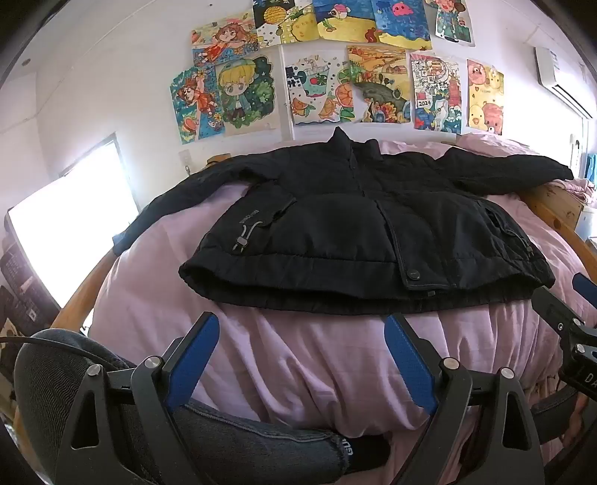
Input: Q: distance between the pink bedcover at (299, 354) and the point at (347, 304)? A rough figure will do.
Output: 0.06 metres.
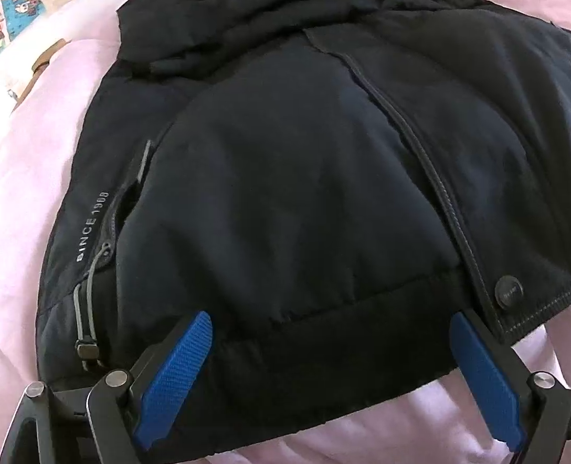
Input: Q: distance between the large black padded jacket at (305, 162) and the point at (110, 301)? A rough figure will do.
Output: 0.11 metres.
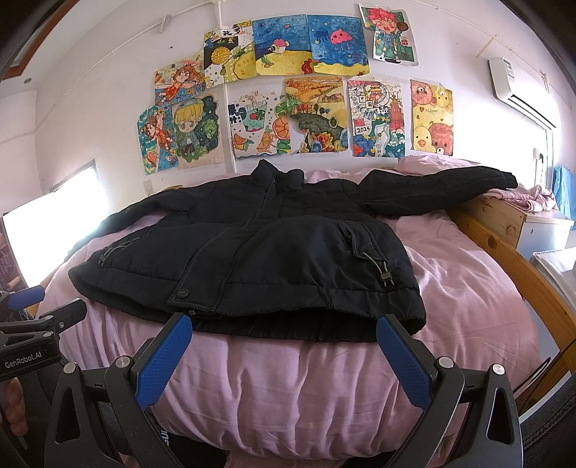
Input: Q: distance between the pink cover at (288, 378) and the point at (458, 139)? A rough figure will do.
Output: 1.24 metres.
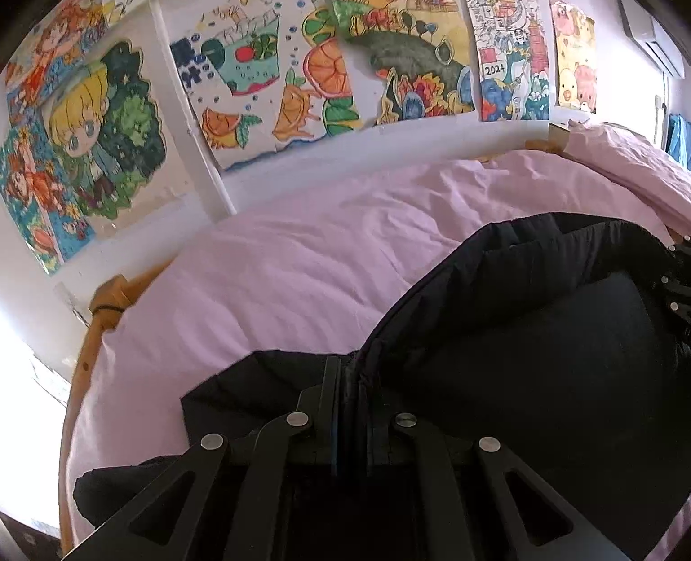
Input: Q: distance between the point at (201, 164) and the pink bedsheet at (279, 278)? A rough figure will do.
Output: 0.28 metres.
